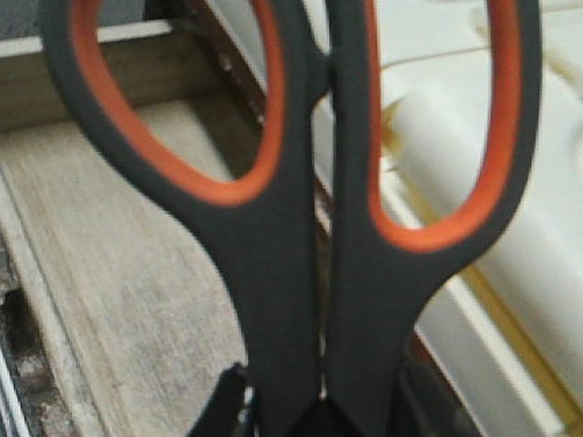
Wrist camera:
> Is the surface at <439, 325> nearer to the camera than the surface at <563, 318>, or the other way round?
The surface at <563, 318>
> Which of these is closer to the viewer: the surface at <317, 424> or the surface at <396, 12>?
The surface at <317, 424>
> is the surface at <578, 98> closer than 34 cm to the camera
Yes
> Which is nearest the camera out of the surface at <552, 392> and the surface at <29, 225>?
The surface at <552, 392>
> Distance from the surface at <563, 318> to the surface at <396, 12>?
12.8 cm
